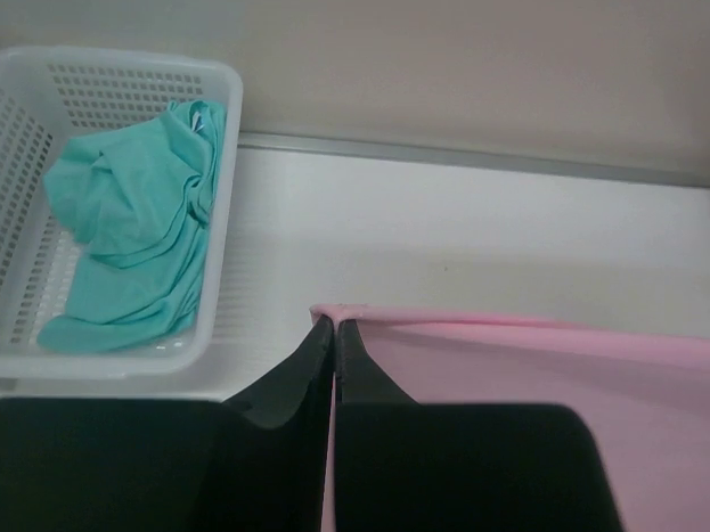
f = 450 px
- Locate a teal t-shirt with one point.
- <127, 221>
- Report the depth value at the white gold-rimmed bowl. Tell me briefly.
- I can't see the white gold-rimmed bowl here.
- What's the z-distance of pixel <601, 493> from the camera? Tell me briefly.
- From the viewpoint of this photo, pixel <601, 493> is 0.031 meters away.
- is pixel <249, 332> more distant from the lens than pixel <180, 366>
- yes
